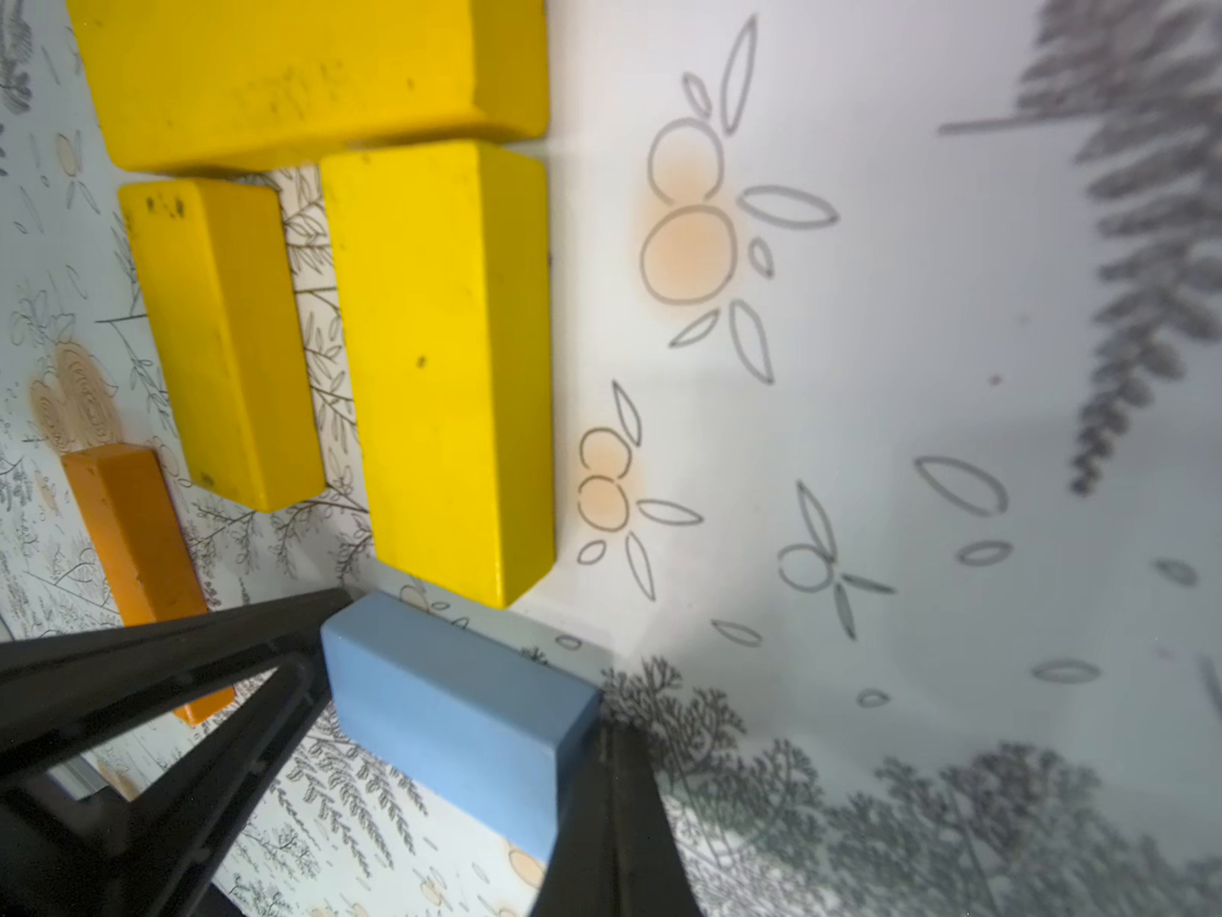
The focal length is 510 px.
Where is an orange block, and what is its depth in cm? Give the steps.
Pixel: (117, 482)
Opposite edges: (95, 547), (176, 519)
Size in pixels = sqrt((176 - 95)^2 + (547 - 519)^2) = 86 px
Real size: about 2.7 cm
Distance = focal length * real size / size in pixels = 510 * 2.7 / 86 = 16.0 cm
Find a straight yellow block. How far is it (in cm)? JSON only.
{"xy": [234, 84], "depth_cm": 7.7}
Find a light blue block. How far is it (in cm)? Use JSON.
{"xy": [468, 714], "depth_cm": 8.9}
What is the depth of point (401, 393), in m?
0.078
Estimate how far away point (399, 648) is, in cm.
10.0
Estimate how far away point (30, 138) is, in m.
0.142
